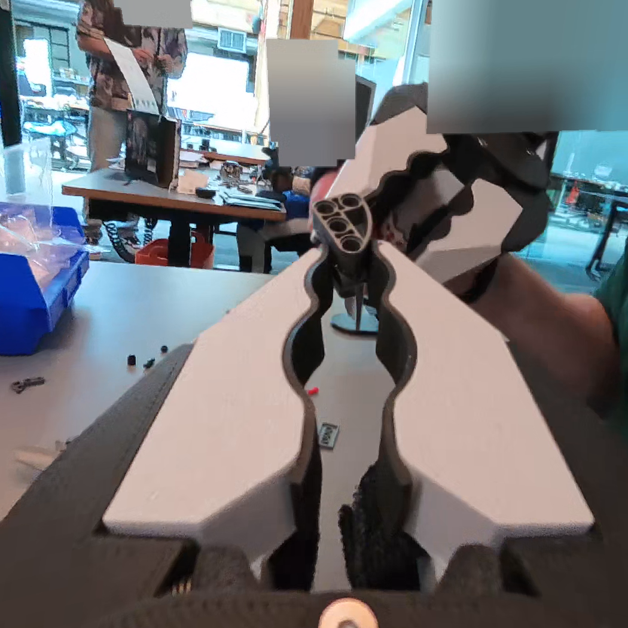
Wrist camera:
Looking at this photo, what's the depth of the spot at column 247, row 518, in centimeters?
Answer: 6.8 cm
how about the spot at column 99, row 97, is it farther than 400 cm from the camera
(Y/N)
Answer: N
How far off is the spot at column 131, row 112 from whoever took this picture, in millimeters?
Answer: 1958 mm
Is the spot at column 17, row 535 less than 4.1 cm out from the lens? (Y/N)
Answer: N
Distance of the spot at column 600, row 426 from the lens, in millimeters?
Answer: 74 mm
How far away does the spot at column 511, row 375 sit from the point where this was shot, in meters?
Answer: 0.084 m
